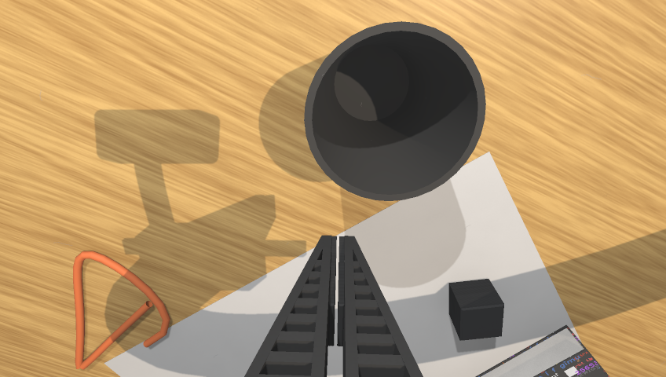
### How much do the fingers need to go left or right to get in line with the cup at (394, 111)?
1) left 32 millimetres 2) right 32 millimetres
2

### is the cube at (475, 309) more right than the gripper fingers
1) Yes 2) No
1

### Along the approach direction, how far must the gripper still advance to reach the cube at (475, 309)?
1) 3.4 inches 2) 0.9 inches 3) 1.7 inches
1

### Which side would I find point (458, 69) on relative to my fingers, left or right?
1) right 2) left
1

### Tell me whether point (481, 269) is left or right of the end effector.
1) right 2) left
1

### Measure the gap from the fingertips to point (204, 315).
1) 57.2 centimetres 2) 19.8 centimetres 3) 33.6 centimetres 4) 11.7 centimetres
2

